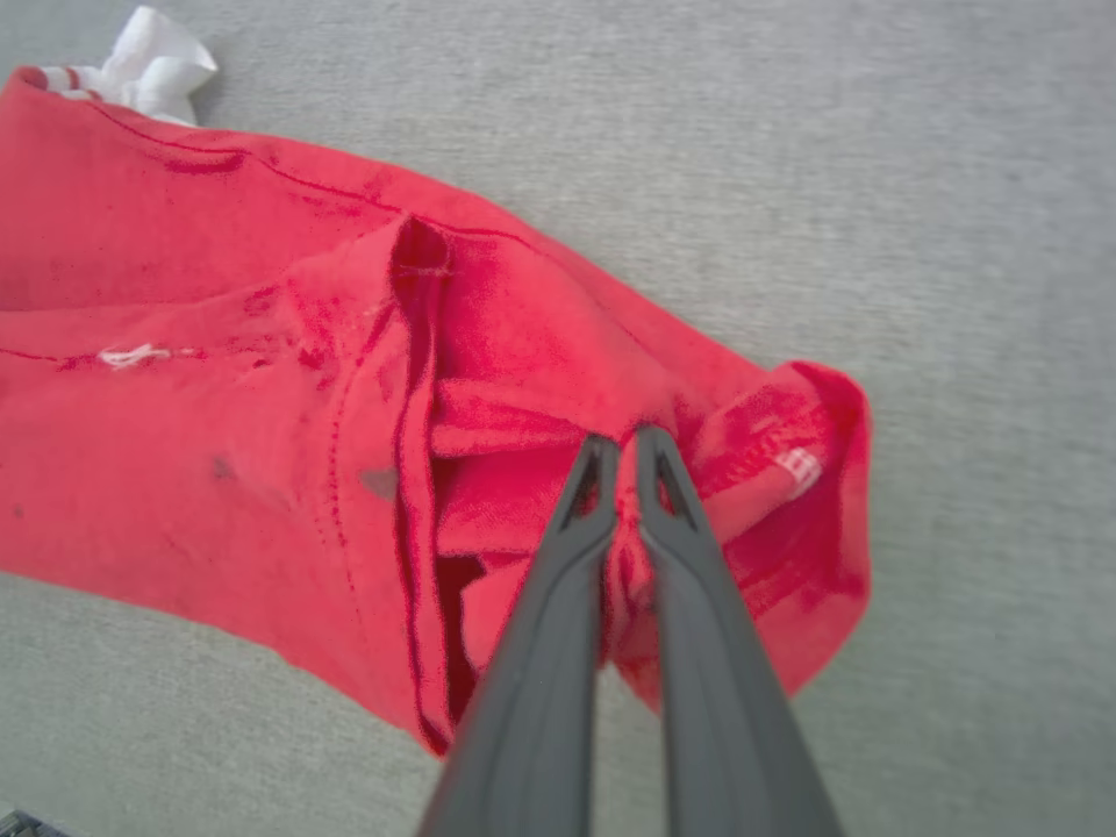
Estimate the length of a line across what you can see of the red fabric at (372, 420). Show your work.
Actual span ≈ 12.9 cm
Edges: (280, 651), (464, 193)
Span in the image = √((464 − 280)² + (651 − 193)²) = 494 px
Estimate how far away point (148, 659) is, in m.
0.164
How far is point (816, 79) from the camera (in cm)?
16.0
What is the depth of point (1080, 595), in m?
0.121
